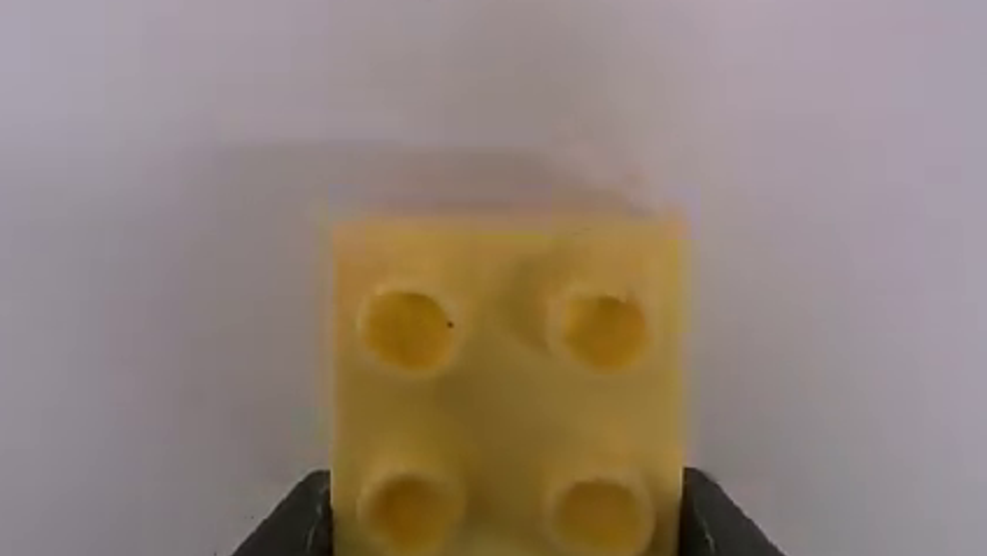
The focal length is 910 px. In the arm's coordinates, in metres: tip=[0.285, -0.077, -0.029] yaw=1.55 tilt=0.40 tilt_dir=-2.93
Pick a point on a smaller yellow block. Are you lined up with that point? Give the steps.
Smaller yellow block: pixel (506, 429)
Spot straight below the gripper: (501, 522)
Offset right in the image ≈ 0.002 m
Offset up in the image ≈ 0.015 m
Image right, in the arm's axes = (cos(yaw), sin(yaw)) = (cos(1.55), sin(1.55)) = (0.021, 1.000)
Image up, in the arm's axes = (-sin(yaw), cos(yaw)) = (-1.000, 0.021)
Move = offset right × image right + offset up × image up = 0.002 × (0.021, 1.000) + 0.015 × (-1.000, 0.021) = (-0.015, 0.002) m
Target = tip + move = (0.285, -0.077) + (-0.015, 0.002) = (0.270, -0.075) m
Distance to move = √((-0.015)² + 0.002²) = 0.015 m
Lined up (within 0.02 m)? 0.015 < 0.02, so yes
